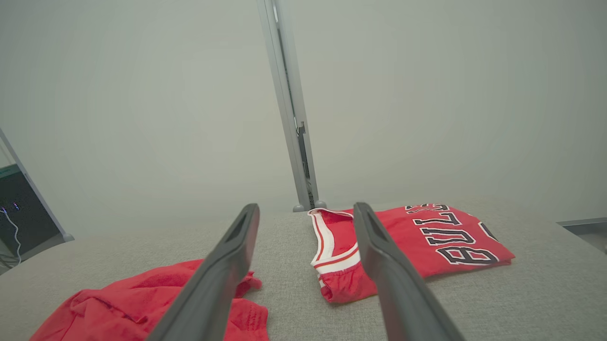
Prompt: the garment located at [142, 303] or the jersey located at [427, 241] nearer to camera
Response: The garment sits closer.

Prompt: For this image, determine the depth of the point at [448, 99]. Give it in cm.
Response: Approximately 63.9 cm.

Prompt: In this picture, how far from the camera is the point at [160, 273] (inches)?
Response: I'd estimate 10.1 in.

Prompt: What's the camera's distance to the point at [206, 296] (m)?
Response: Roughly 0.065 m.

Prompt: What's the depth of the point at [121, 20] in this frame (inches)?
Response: The depth is 24.2 in.

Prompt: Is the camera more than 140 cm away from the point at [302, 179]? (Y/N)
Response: N

